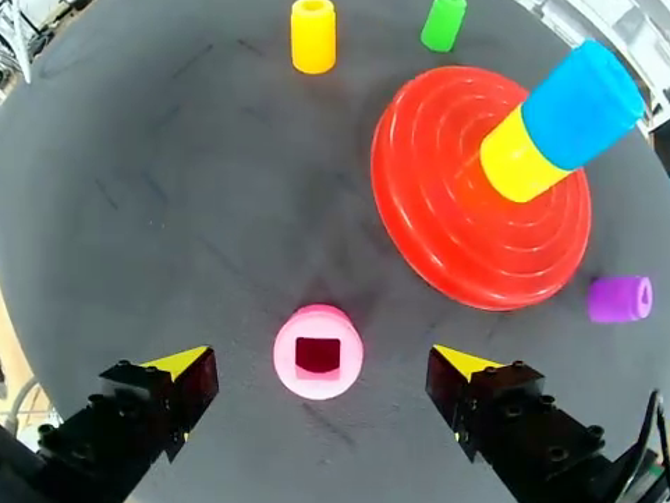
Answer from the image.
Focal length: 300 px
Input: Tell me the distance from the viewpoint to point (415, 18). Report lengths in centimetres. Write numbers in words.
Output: Twenty centimetres.
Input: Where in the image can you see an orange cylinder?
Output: (312, 35)
